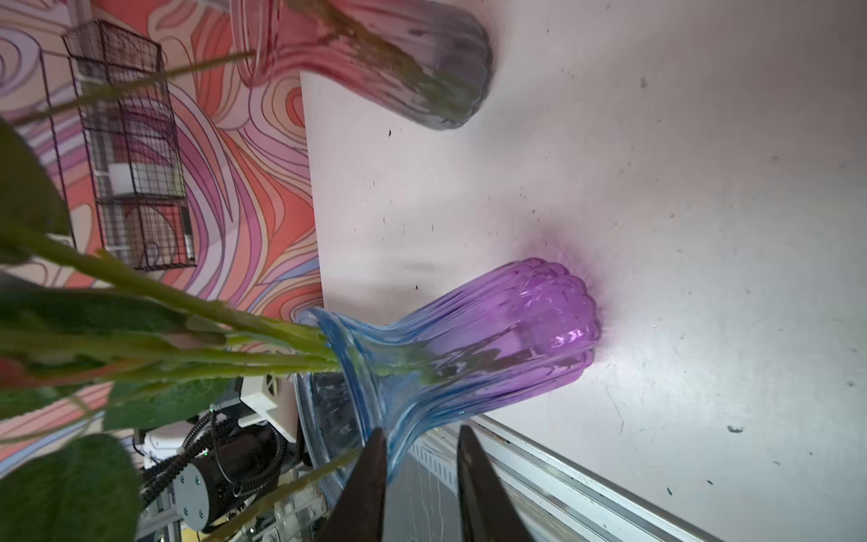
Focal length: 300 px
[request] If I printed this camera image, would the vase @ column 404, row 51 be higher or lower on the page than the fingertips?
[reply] higher
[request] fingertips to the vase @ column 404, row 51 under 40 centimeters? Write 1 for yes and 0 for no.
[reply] 1
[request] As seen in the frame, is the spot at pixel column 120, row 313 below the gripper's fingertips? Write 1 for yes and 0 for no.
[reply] 0
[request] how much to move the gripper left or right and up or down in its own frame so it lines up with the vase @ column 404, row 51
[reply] left by 0.5 centimeters, then up by 12.6 centimeters
